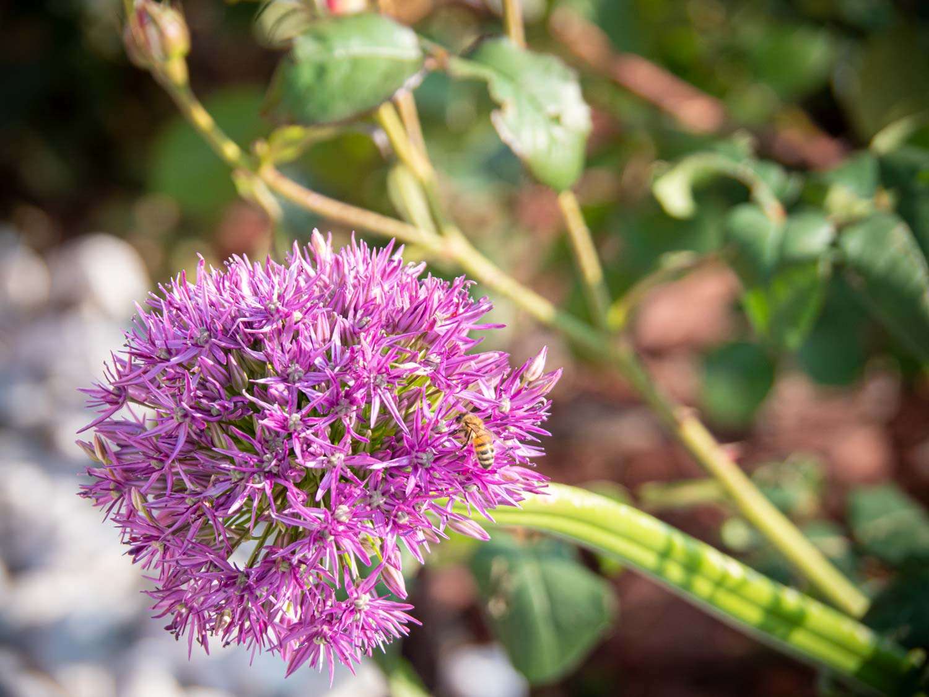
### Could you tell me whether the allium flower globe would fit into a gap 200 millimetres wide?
yes

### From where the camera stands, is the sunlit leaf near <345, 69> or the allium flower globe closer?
the allium flower globe

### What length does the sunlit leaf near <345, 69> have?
37 millimetres

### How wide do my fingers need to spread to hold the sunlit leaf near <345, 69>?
23 millimetres

